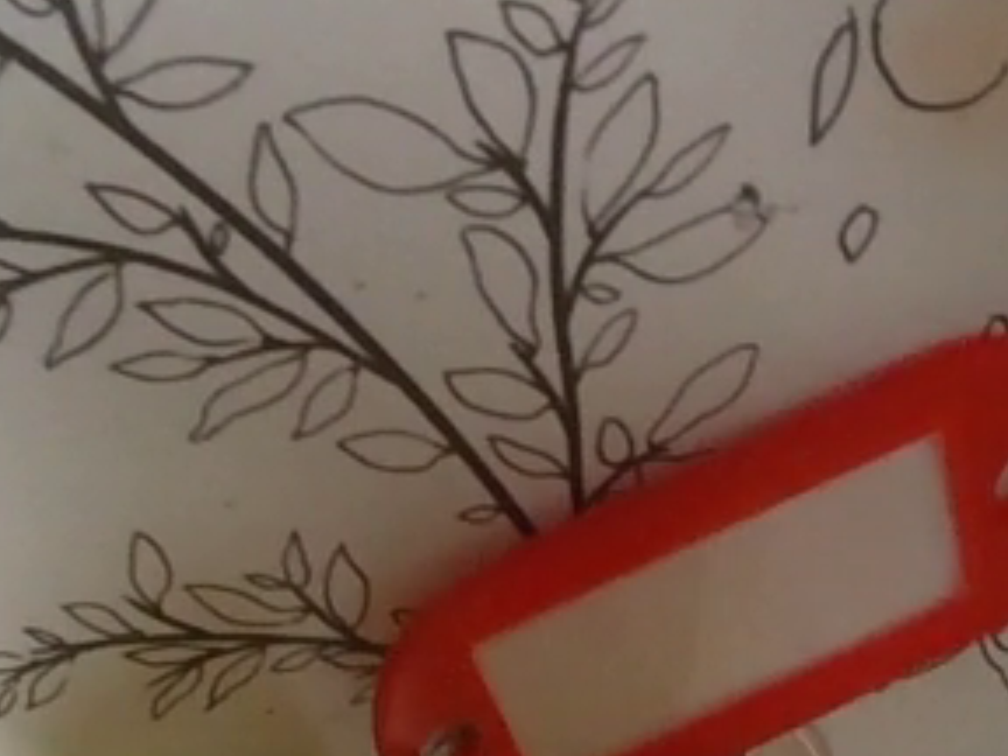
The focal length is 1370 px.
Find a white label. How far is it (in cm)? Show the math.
Location: (785, 589)
Endpoints: (506, 718), (951, 512)
Size in pixels = sqrt((951 - 506)^2 + (718 - 512)^2) = 490 px
Real size ≈ 3.0 cm
Distance from the camera = focal length * real size / size in pixels = 1370 * 3.0 / 490 = 8.4 cm
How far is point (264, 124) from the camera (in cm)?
6.4
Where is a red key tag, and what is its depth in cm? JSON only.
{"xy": [848, 544], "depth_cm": 8.3}
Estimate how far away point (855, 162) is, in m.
0.071
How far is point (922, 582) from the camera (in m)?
0.086
